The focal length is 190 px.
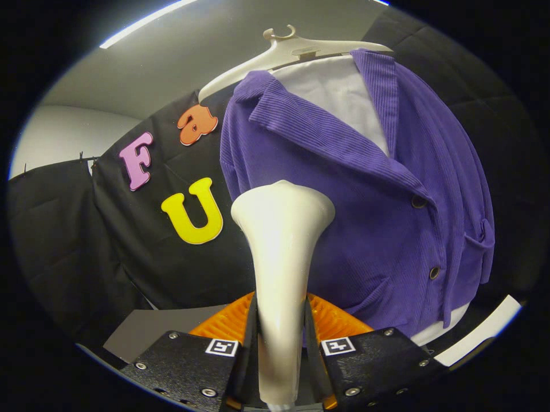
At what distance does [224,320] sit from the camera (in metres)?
0.088

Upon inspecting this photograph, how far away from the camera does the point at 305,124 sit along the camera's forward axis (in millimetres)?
188

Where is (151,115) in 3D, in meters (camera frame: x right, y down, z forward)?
(-0.733, -0.629, 0.808)

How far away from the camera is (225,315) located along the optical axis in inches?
3.69

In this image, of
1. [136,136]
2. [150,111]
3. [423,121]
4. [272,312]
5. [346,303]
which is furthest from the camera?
[150,111]

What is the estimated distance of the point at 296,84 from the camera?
0.667 feet

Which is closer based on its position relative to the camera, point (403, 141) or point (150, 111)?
point (403, 141)

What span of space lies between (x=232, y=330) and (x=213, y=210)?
80.9 centimetres

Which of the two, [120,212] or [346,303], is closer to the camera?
[346,303]

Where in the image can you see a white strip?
[484, 325]

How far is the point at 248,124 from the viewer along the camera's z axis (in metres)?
0.214

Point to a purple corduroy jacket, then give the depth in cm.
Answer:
[382,229], 20.5 cm

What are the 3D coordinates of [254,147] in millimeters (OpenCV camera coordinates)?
(-25, -81, 218)

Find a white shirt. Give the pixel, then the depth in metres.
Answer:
(342, 95), 0.198 metres

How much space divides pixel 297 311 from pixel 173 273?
0.982 m

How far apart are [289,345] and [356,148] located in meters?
0.217

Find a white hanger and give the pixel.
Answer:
(278, 54)

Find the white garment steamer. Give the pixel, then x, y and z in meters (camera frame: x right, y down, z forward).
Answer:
(281, 257), at (0.004, 0.039, 0.122)

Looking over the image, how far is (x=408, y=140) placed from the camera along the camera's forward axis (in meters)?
0.176

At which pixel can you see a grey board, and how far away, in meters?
(153, 328), 0.313 meters

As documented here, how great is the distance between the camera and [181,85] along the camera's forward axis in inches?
69.43

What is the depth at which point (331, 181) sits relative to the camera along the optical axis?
20.8cm

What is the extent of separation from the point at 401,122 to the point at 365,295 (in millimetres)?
270
